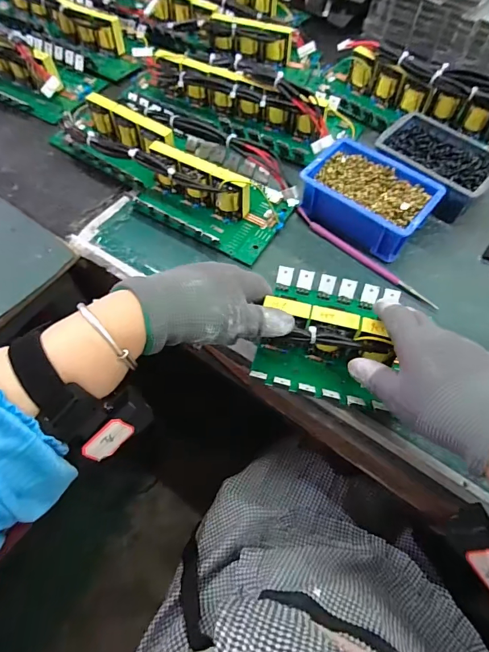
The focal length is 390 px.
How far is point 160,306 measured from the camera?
0.854ft

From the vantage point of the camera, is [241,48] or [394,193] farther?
[241,48]

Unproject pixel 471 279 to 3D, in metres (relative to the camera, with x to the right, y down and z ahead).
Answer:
(0.269, -0.055, 0.464)

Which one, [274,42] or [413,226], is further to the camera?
[274,42]

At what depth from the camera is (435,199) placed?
449mm

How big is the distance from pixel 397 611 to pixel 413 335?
11.94 inches

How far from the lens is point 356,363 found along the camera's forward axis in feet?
1.102

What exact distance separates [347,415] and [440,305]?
0.184 metres

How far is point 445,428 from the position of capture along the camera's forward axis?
257 mm

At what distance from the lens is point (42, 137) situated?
56.9 centimetres

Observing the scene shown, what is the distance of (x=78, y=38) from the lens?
68.5 centimetres

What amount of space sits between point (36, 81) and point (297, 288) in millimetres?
514

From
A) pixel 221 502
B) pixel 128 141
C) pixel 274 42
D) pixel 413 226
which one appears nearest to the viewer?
pixel 413 226

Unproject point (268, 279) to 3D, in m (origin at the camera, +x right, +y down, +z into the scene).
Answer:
(0.028, -0.056, 0.462)

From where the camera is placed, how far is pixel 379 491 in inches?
19.58

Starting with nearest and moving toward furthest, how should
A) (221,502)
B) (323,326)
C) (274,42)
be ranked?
1. (323,326)
2. (221,502)
3. (274,42)

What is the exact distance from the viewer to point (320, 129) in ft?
1.752

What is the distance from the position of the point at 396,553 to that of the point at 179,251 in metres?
0.442

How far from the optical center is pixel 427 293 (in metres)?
0.459

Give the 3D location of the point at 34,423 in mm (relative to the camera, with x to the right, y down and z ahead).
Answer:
(-131, 60, 243)

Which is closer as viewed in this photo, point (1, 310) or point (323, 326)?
point (323, 326)

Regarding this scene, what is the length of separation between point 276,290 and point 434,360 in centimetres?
20.4

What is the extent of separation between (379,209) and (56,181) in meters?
0.422
